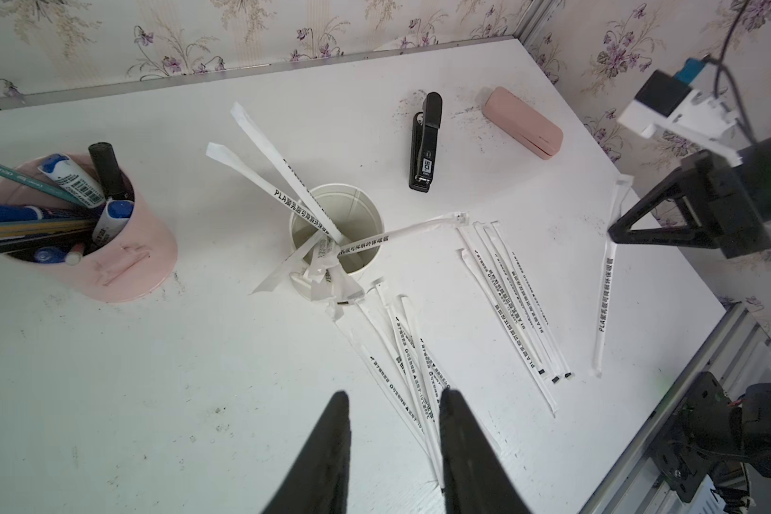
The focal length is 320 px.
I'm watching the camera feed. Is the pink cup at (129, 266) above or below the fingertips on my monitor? In the shot, the pink cup at (129, 266) is above the fingertips.
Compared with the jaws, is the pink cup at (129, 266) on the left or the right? Left for the pink cup at (129, 266).
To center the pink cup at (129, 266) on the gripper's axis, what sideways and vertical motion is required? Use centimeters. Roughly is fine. Move 24 centimeters to the left and 7 centimeters down.
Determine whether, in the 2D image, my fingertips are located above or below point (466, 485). In the 2D image, the fingertips are above point (466, 485).
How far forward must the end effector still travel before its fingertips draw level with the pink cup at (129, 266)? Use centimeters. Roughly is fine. Approx. 17 centimeters.
